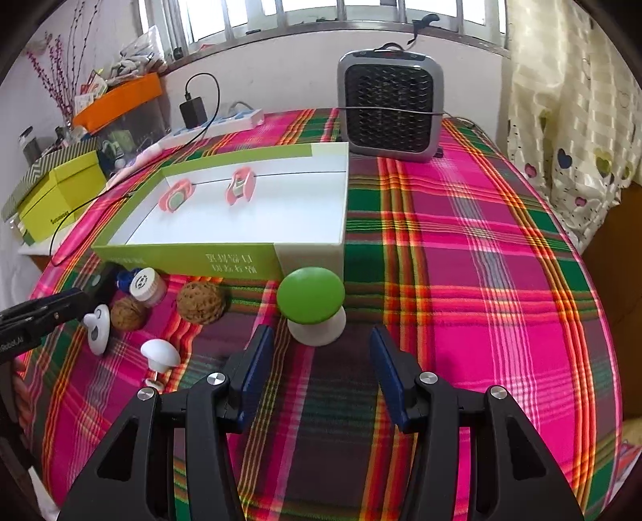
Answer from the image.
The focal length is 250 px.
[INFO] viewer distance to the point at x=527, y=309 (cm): 12.4
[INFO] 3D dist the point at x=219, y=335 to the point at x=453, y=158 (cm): 32.6
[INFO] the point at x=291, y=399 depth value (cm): 11.3
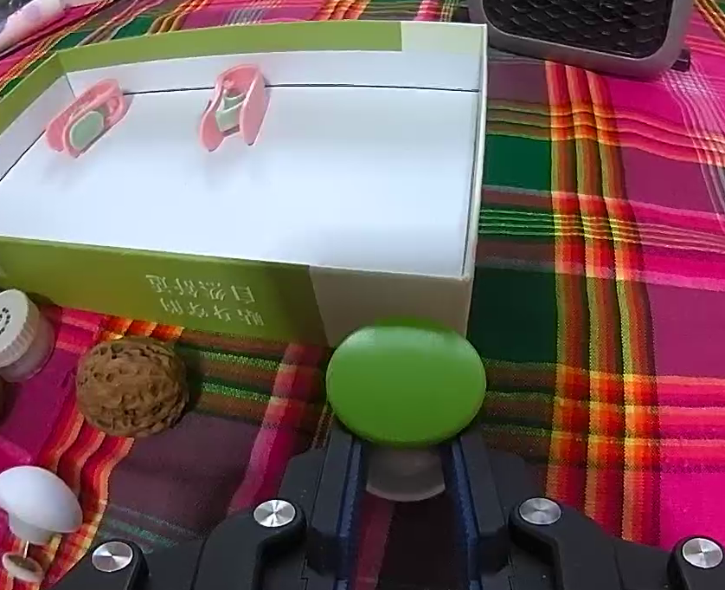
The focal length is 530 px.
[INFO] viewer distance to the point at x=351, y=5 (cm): 31.8
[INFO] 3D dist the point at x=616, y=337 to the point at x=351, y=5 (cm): 28.1
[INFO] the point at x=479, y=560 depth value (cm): 7.2
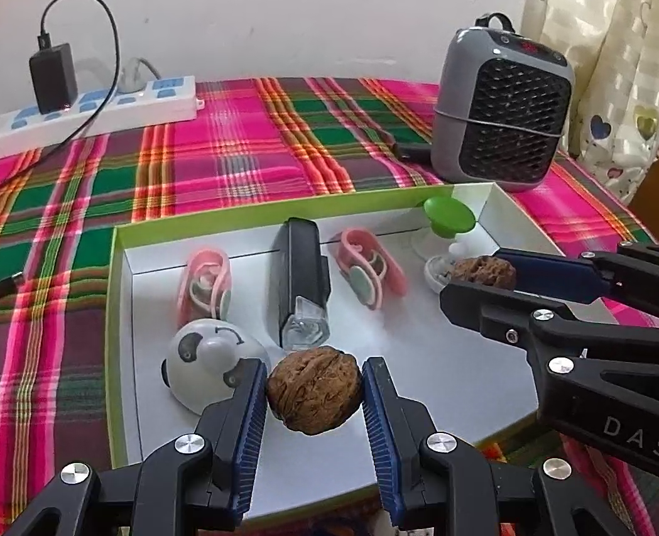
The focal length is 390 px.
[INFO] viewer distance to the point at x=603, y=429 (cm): 7.0
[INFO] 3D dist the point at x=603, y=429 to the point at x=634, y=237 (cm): 34.9
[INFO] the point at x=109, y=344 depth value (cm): 12.9
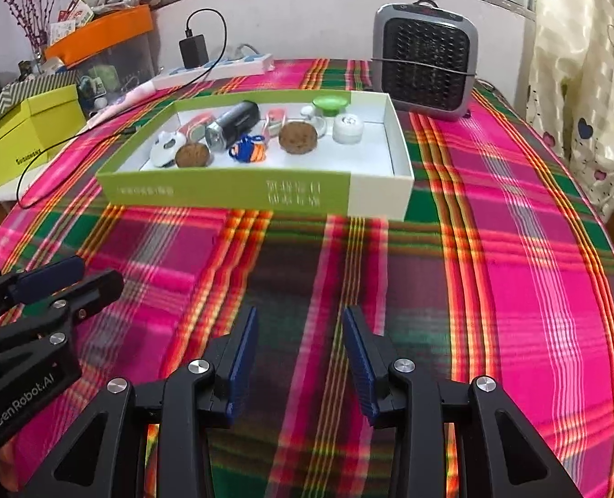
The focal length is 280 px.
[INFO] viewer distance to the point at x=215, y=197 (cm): 18.0
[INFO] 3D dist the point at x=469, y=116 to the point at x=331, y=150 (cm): 21.6
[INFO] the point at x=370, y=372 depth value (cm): 7.8
